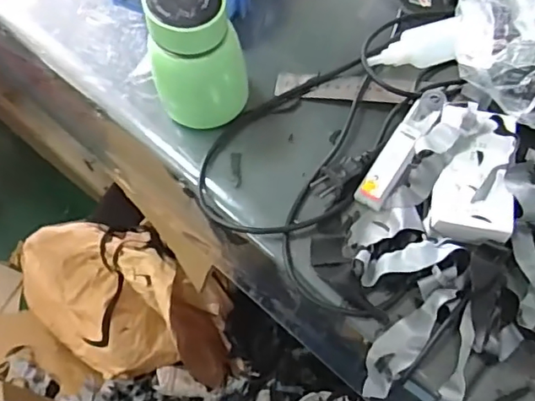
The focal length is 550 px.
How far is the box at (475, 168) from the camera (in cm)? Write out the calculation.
Edges: (495, 114), (464, 243)
Real size ≈ 11.2 cm
Apparent size = √((495 − 464)² + (243 − 114)²) = 133 px
Depth = focal length × real size / apparent size = 550 × 11.2 / 133 = 46.3 cm
